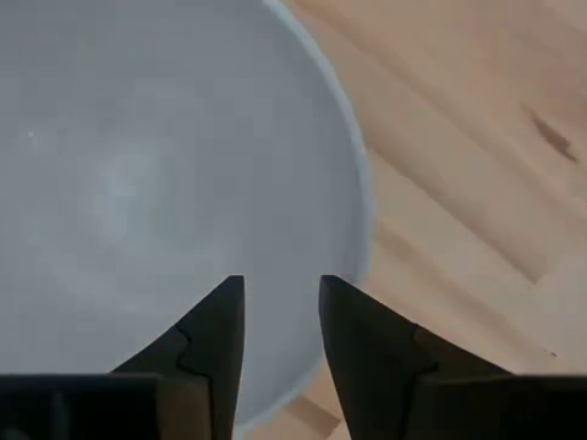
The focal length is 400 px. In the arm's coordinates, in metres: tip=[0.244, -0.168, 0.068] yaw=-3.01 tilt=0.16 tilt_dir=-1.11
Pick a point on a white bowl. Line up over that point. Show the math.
White bowl: pixel (113, 152)
Spot straight below the gripper: (283, 237)
Offset right in the image ≈ -0.074 m
Offset up in the image ≈ 0.035 m
Image right, in the arm's axes = (cos(yaw), sin(yaw)) = (cos(-3.01), sin(-3.01)) = (-0.991, -0.131)
Image up, in the arm's axes = (-sin(yaw), cos(yaw)) = (0.131, -0.991)
Move = offset right × image right + offset up × image up = -0.074 × (-0.991, -0.131) + 0.035 × (0.131, -0.991) = (0.078, -0.025) m
Goal = tip + move = (0.244, -0.168) + (0.078, -0.025) = (0.322, -0.193) m
Distance to move = √(0.078² + (-0.025)²) = 0.082 m
Lined up before moving (within 0.02 m)? 0.082 ≥ 0.02, so no
